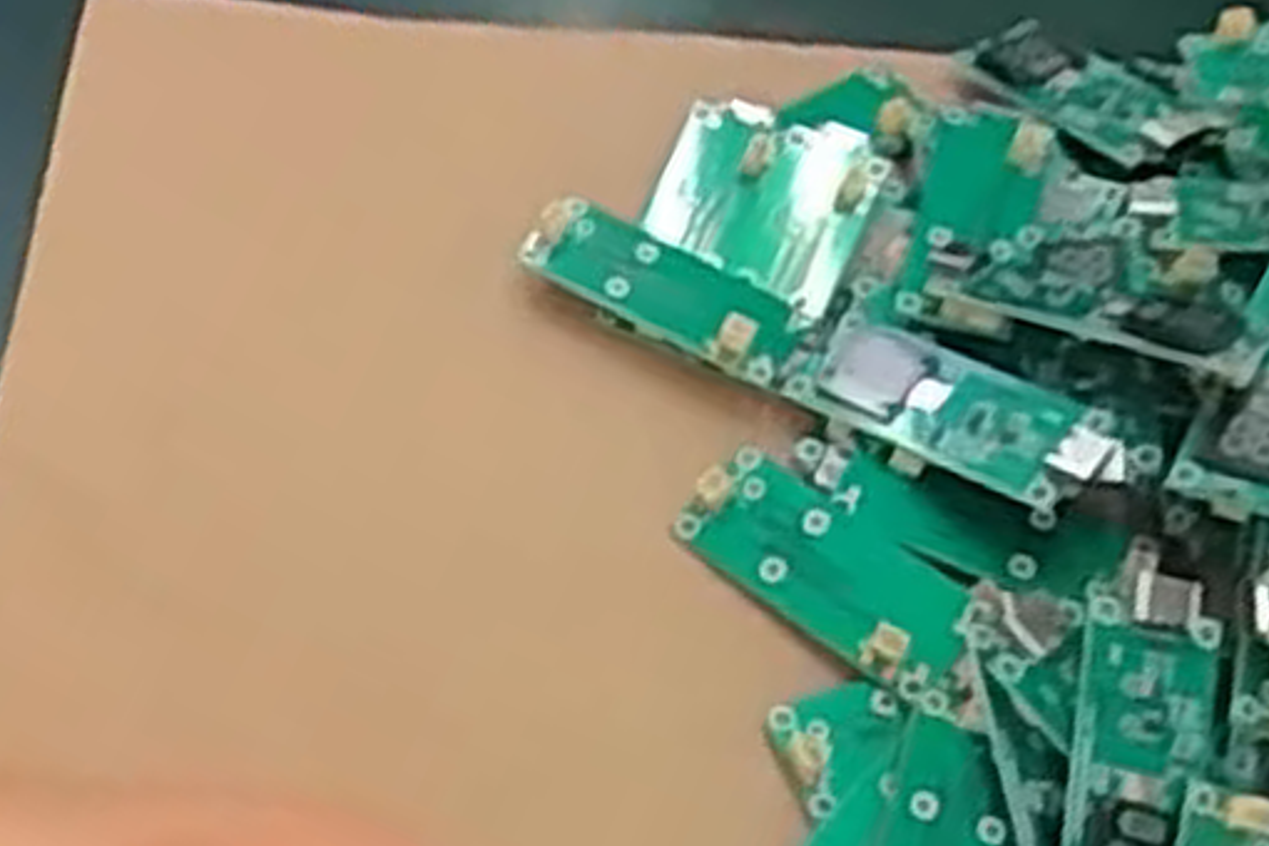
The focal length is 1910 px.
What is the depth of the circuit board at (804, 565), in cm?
28.8
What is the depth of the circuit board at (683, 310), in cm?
31.3
